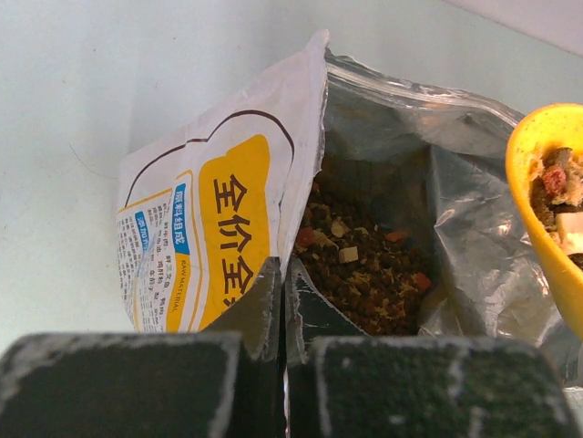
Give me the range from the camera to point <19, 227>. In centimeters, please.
33.5
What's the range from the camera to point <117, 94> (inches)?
15.7
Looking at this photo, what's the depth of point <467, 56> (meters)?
0.633
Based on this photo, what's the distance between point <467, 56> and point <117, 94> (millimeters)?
537
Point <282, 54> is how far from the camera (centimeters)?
49.4
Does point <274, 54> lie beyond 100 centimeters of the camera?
No.
